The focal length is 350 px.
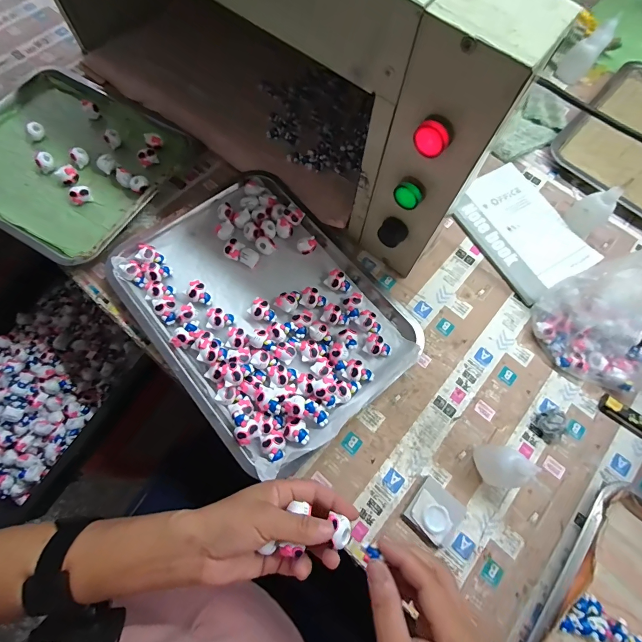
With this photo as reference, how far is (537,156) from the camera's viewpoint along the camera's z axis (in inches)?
21.68

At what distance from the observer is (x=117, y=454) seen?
2.141 feet

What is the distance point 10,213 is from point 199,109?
0.303 meters

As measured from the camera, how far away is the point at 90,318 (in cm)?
64.0

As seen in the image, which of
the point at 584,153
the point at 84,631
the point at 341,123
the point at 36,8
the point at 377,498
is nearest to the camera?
the point at 84,631

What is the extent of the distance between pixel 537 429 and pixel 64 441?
27.26 inches

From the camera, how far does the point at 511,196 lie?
0.520 meters

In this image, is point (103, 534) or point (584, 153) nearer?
point (103, 534)

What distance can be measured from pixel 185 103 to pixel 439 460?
24.06 inches

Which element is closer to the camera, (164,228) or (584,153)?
(164,228)

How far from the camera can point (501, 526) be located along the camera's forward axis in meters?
0.379

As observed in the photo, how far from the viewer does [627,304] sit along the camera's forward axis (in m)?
0.409

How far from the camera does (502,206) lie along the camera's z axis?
0.512 m

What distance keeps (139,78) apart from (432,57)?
508 mm

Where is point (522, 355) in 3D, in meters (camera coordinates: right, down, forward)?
(0.256, 0.044, 0.446)

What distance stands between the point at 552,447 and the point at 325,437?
10.68 inches

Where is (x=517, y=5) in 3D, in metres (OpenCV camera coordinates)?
(0.130, -0.208, 0.232)

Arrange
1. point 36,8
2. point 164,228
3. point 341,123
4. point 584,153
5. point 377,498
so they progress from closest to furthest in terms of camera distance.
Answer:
point 377,498
point 164,228
point 341,123
point 584,153
point 36,8

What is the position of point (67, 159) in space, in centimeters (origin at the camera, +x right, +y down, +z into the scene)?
(-36.8, -23.4, 51.0)

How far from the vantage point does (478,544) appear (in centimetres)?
37.1

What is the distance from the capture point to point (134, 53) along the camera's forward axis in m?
0.571

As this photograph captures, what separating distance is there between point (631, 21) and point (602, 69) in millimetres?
169

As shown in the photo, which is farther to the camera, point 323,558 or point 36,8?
point 36,8
